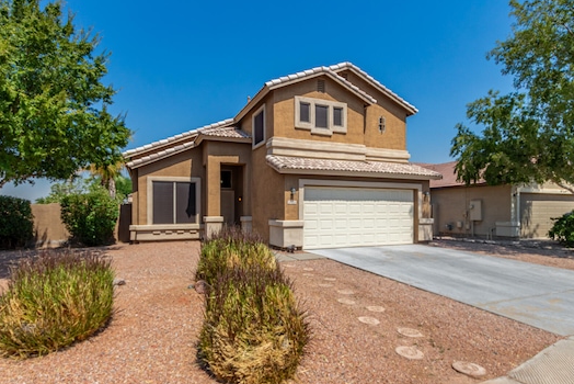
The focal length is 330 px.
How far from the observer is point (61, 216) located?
46.9ft

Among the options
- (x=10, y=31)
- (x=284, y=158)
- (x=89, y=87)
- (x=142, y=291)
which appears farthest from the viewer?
(x=284, y=158)

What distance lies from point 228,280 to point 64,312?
2271 mm

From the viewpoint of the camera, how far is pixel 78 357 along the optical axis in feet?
13.6

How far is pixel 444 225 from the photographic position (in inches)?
838

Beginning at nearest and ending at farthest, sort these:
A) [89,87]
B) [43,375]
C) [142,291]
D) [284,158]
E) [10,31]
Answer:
[43,375] → [142,291] → [10,31] → [89,87] → [284,158]

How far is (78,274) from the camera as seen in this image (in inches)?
190

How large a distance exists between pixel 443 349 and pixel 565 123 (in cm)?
1226

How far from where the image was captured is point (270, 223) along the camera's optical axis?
42.7ft

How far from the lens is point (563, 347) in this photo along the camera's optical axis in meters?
4.65

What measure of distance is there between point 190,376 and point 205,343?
37 centimetres

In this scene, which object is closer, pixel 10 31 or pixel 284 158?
pixel 10 31

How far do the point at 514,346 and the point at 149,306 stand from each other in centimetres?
573

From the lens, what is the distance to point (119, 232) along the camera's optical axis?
15478 millimetres

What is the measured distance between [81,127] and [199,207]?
290 inches

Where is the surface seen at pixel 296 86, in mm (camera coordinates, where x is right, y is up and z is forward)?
(375, 4430, 13535)

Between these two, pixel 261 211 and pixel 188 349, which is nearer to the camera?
pixel 188 349

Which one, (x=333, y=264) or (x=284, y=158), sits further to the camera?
(x=284, y=158)

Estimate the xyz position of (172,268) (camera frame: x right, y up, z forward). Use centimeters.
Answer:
(-315, -208, 891)

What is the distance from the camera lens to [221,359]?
12.1ft

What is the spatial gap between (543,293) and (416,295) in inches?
116

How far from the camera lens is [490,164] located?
50.6 ft

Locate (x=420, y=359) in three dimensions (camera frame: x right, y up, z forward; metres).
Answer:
(1.70, -2.13, 4.27)
